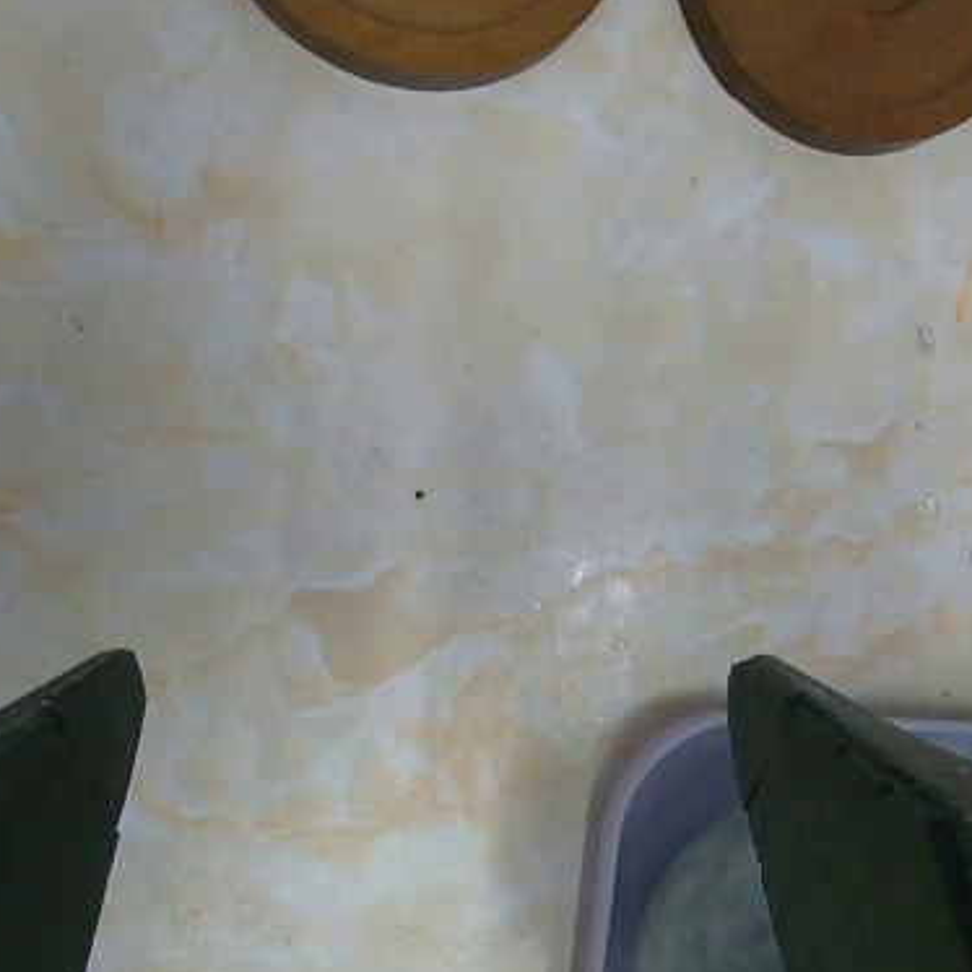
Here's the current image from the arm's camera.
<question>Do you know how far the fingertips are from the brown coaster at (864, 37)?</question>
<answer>Roughly 22.6cm.</answer>
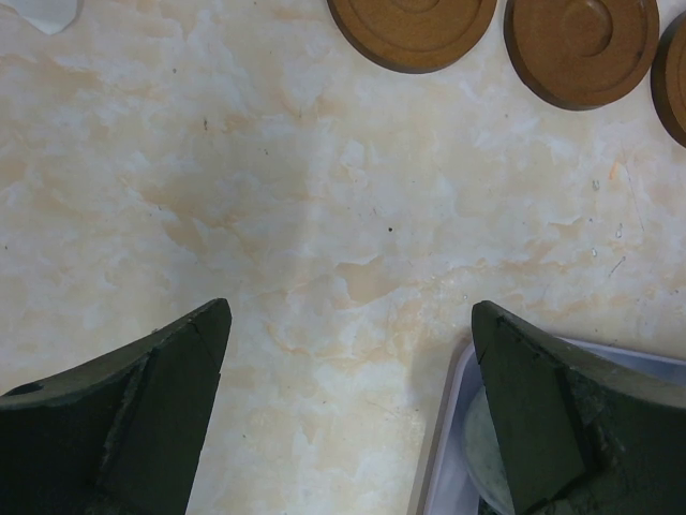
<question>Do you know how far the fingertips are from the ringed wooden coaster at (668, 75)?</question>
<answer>Roughly 29.8cm.</answer>
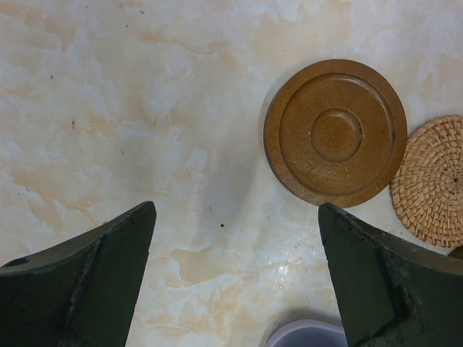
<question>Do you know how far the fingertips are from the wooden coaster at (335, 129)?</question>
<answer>Roughly 11.1cm.</answer>
